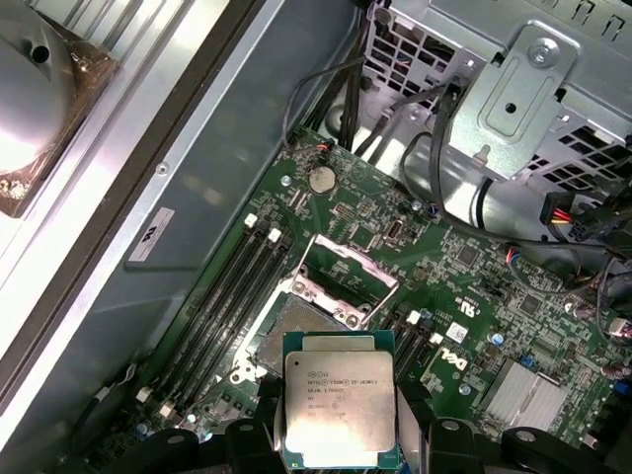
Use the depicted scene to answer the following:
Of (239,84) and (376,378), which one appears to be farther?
(239,84)

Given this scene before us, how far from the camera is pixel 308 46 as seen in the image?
23.5cm

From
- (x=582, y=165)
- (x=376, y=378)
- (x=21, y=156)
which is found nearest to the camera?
(x=376, y=378)

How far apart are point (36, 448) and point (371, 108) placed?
31.5 cm

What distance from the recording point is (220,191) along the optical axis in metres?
0.24

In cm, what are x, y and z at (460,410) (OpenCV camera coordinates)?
(10.6, 12.3, 28.6)

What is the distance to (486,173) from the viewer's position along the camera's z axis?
221 mm

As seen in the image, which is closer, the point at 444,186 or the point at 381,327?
the point at 381,327

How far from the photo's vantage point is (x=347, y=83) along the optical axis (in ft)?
1.02

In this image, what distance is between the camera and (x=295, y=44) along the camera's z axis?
212mm

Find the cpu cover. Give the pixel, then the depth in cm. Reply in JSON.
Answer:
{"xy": [341, 299], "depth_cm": 28.6}

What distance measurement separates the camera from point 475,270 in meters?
0.29

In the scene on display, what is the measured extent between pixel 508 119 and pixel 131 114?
0.944 ft

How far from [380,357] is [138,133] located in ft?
0.93

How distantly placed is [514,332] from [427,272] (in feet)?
0.26

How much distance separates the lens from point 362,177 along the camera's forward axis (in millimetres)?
298

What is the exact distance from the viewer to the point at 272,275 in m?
0.29

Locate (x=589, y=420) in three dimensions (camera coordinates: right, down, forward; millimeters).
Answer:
(199, 130, 282)
